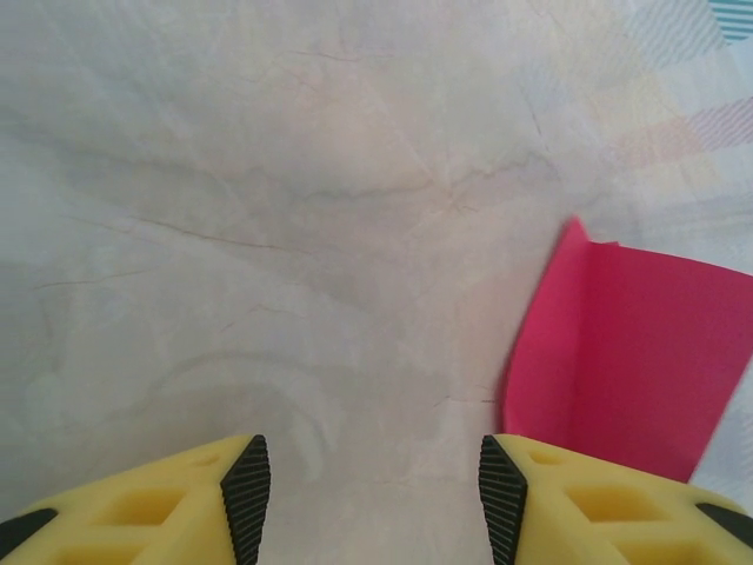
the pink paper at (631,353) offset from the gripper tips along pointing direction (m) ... 0.083
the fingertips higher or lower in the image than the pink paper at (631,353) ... lower
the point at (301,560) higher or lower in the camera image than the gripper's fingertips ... lower
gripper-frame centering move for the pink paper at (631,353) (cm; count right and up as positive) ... [10.3, -3.2]
